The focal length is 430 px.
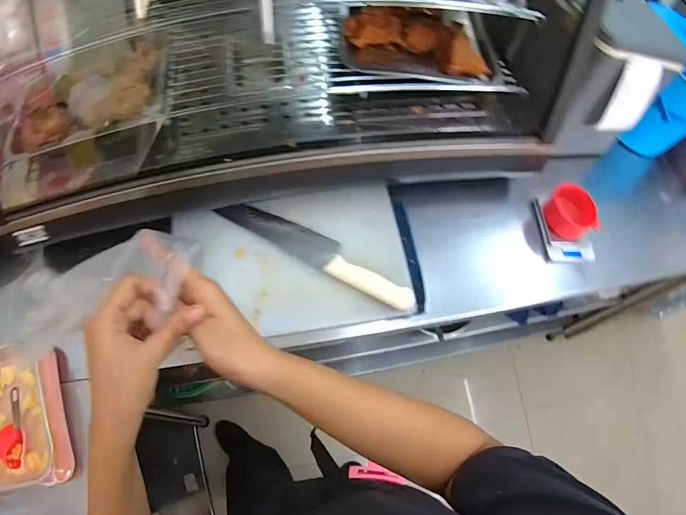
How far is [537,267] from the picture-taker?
47.76 inches

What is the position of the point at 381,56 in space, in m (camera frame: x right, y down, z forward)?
(0.060, -0.320, 0.628)

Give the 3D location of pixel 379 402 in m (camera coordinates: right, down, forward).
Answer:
(0.029, 0.113, 0.324)

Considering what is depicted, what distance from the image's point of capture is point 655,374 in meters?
1.485

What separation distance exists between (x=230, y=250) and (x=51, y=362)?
1.081 ft

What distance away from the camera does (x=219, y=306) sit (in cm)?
32.0

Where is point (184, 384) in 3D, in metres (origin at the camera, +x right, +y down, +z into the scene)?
(-0.403, 0.315, 1.006)

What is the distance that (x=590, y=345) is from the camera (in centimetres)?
159.3

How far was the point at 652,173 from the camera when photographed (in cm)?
86.2

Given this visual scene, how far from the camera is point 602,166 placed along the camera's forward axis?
2.863ft

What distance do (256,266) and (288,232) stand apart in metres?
0.072

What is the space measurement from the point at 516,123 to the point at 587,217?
20.7 centimetres

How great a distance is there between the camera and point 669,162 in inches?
33.17

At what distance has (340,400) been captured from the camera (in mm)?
318

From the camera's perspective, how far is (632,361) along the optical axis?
60.85 inches

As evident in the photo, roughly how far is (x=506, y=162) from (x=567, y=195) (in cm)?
12.6
